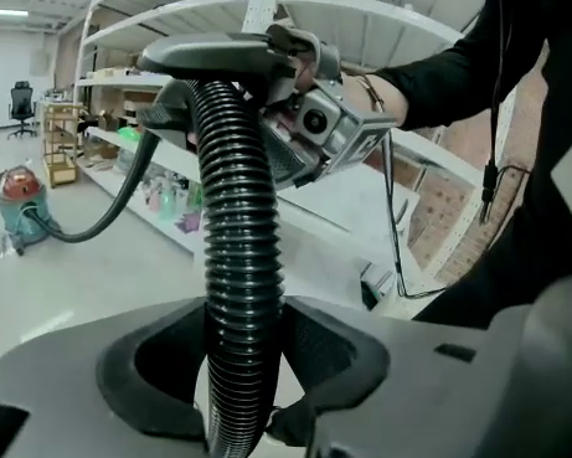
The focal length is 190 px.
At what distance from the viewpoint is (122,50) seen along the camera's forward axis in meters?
0.952

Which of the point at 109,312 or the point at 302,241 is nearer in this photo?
the point at 109,312

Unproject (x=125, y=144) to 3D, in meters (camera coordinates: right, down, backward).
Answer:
(-1.023, -0.540, -0.866)

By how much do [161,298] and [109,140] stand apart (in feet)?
3.865

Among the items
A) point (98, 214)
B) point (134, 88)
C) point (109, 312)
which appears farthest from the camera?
point (134, 88)

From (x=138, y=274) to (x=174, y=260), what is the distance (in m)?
0.247

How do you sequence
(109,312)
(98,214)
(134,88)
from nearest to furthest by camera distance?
1. (109,312)
2. (98,214)
3. (134,88)

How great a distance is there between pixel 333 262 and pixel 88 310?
147.1 cm

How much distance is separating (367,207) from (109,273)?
1293 millimetres

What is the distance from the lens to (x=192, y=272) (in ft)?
3.422

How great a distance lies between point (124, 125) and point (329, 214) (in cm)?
153.5

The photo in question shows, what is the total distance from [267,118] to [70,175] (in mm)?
2229

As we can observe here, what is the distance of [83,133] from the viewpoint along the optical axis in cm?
104.5

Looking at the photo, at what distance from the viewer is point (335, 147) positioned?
121mm

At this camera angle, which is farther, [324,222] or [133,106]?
[133,106]

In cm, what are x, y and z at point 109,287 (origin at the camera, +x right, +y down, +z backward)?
(-86.6, 33.4, -69.0)

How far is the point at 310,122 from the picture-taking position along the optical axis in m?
0.118

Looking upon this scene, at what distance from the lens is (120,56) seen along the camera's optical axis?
115.0 cm

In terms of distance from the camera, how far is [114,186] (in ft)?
3.556

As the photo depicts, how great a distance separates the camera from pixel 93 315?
546 mm

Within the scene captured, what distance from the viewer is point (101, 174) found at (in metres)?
1.121

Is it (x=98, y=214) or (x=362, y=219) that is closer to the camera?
(x=362, y=219)

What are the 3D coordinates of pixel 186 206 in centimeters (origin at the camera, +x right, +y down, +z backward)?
(-71.2, -15.3, -122.9)
